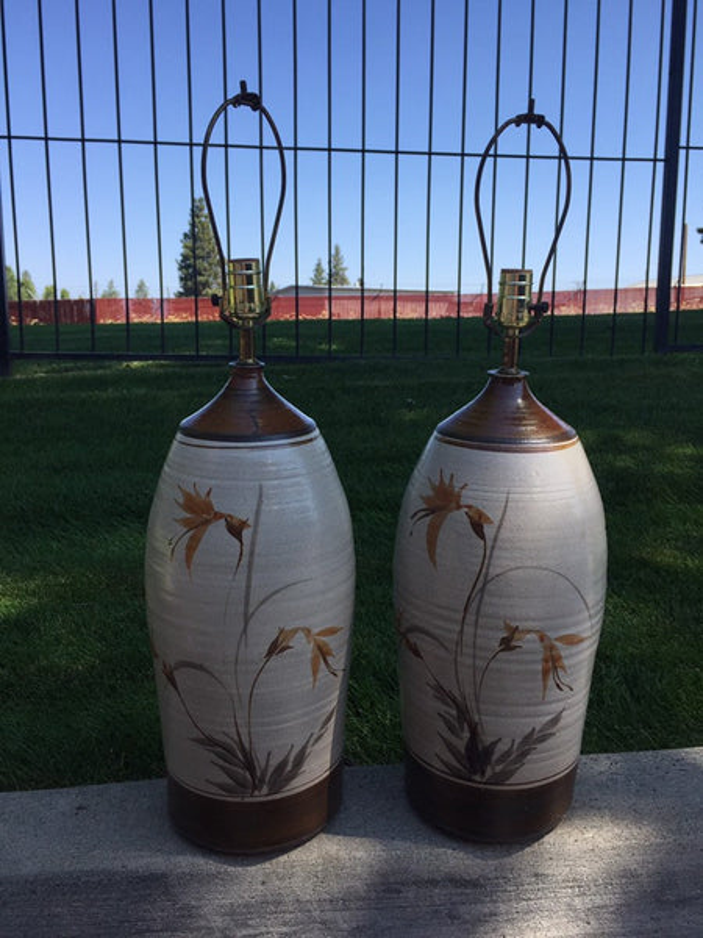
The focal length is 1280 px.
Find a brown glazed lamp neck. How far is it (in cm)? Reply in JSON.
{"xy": [506, 418], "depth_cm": 131.0}
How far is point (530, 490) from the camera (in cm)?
128.1
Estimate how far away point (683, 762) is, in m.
1.519
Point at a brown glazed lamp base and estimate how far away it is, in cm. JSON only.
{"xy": [255, 816], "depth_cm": 134.8}
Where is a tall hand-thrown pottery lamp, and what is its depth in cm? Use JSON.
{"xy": [252, 594], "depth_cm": 126.2}
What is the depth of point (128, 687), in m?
1.752
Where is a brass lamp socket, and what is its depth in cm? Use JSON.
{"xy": [246, 291], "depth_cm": 132.7}
